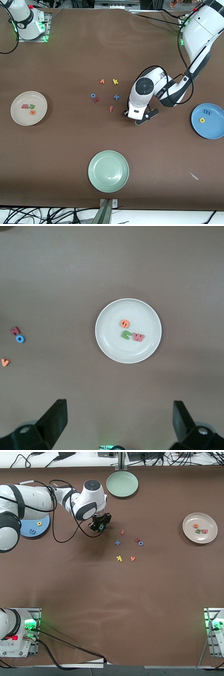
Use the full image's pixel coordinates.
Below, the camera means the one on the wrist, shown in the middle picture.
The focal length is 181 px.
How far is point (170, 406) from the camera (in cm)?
62.2
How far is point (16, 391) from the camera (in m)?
0.625
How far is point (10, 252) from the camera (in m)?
0.521
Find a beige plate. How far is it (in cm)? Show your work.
Location: (108, 349)
Edges: (105, 307), (151, 354)
Apparent span = √((151 - 105)² + (354 - 307)²) = 66 px
Physical span ≈ 20.0 cm
Distance = focal length × physical span / apparent span = 181 × 20.0 / 66 = 54.8 cm
